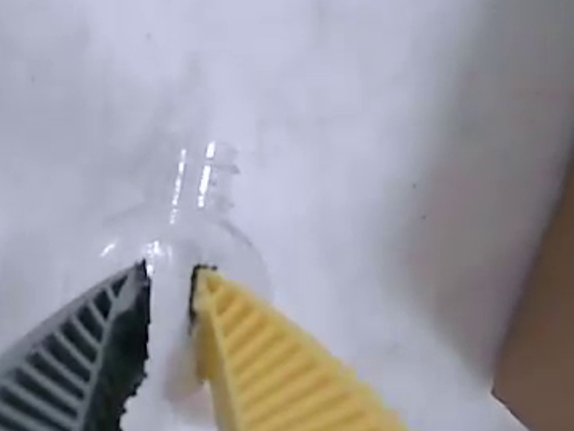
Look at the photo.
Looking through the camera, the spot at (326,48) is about 16 cm away.
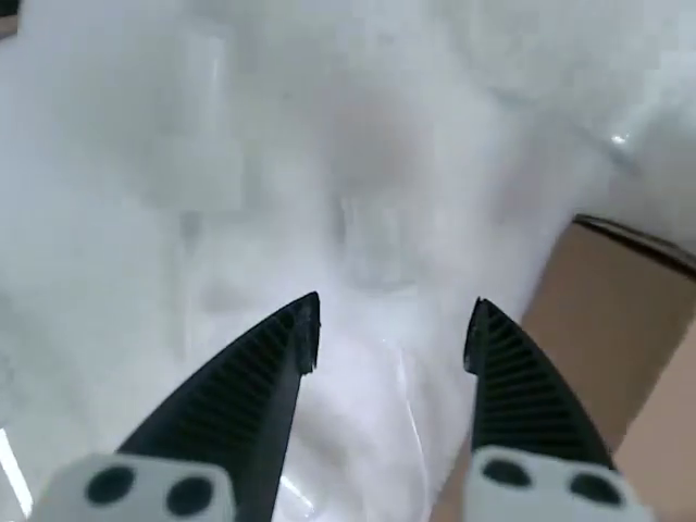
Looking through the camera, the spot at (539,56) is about 15 cm away.
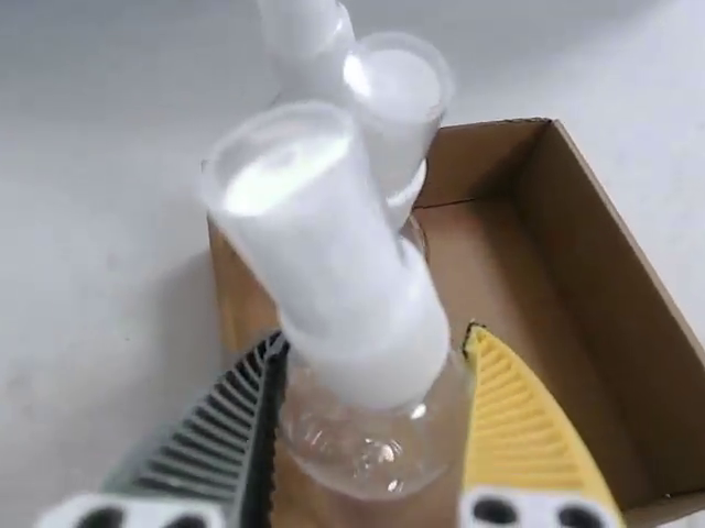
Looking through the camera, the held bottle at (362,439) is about 10 cm away.
